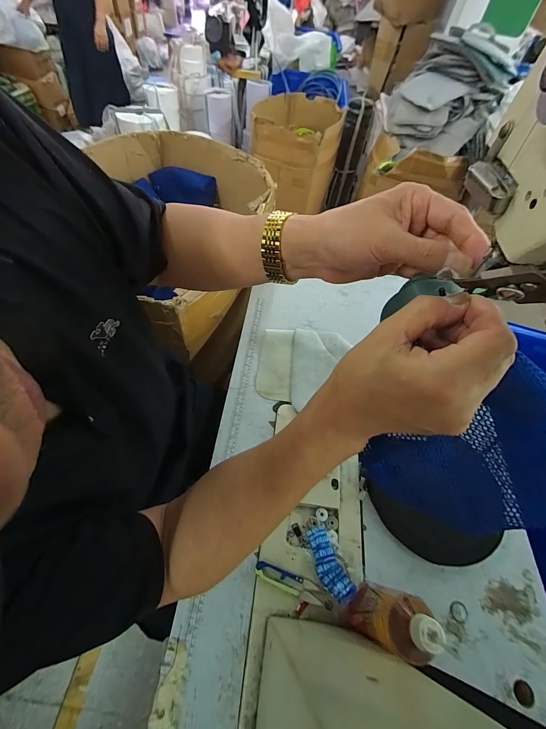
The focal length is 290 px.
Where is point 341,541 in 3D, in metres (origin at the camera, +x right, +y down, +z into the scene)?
(0.119, 0.305, 0.509)

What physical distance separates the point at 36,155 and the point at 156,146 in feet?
3.296

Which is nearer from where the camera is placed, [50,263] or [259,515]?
[50,263]

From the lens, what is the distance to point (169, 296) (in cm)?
60.1

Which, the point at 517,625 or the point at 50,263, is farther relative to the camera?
the point at 517,625

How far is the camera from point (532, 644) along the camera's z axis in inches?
17.86

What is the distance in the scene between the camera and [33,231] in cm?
19.5

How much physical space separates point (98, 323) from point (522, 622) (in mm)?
736

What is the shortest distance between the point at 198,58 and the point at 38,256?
249.7cm

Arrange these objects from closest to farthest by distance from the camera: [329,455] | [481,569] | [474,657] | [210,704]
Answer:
1. [329,455]
2. [210,704]
3. [474,657]
4. [481,569]

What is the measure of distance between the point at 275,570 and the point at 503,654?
36.0 cm

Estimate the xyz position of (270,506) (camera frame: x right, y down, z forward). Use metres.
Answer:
(-0.002, 0.118, 0.245)

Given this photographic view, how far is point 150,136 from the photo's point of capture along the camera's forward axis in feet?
3.136

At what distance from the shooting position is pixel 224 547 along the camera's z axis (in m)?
0.244

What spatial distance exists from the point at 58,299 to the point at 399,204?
0.263 meters

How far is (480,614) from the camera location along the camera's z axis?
0.472 metres

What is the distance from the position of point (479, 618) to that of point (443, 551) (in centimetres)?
10.1

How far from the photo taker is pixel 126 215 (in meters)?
0.279

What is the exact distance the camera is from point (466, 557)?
0.496 meters

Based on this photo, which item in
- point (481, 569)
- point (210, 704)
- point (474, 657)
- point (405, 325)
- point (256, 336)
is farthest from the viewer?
point (256, 336)

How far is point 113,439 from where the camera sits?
29.1cm

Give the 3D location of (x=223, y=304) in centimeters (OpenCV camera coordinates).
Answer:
(-13.0, -15.8, 77.9)

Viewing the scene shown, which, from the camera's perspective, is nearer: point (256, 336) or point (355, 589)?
point (355, 589)
